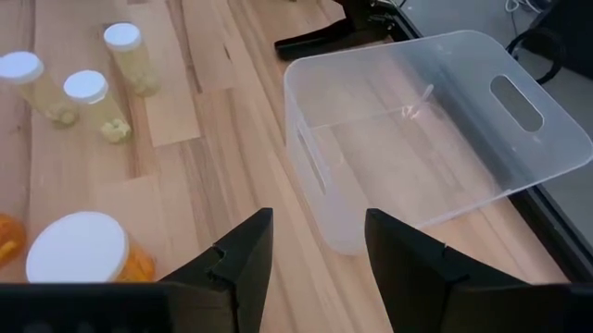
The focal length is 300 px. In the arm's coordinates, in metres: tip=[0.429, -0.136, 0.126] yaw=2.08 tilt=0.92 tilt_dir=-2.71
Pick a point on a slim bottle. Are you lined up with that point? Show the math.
Slim bottle: pixel (85, 84)
Going straight down, the gripper lands at: (292, 287)
Error right in the image ≈ -0.155 m
Error up in the image ≈ 0.119 m
Image right, in the arm's axes = (cos(yaw), sin(yaw)) = (cos(2.08), sin(2.08)) = (-0.487, 0.873)
Image up, in the arm's axes = (-sin(yaw), cos(yaw)) = (-0.873, -0.487)
Move = error right × image right + error up × image up = -0.155 × (-0.487, 0.873) + 0.119 × (-0.873, -0.487) = (-0.028, -0.193) m
Goal = tip + move = (0.429, -0.136) + (-0.028, -0.193) = (0.401, -0.329) m
Length of the move = √((-0.028)² + (-0.193)²) = 0.195 m
Lined up (within 0.02 m)? 0.195 ≥ 0.02, so no
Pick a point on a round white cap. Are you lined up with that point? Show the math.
Round white cap: pixel (122, 36)
Going straight down, the gripper lands at: (292, 287)
Error right in the image ≈ -0.145 m
Error up in the image ≈ 0.171 m
Image right, in the arm's axes = (cos(yaw), sin(yaw)) = (cos(2.08), sin(2.08)) = (-0.487, 0.873)
Image up, in the arm's axes = (-sin(yaw), cos(yaw)) = (-0.873, -0.487)
Move = error right × image right + error up × image up = -0.145 × (-0.487, 0.873) + 0.171 × (-0.873, -0.487) = (-0.079, -0.210) m
Goal = tip + move = (0.429, -0.136) + (-0.079, -0.210) = (0.350, -0.346) m
Length of the move = √((-0.079)² + (-0.210)²) = 0.224 m
Lined up (within 0.02 m)? 0.224 ≥ 0.02, so no
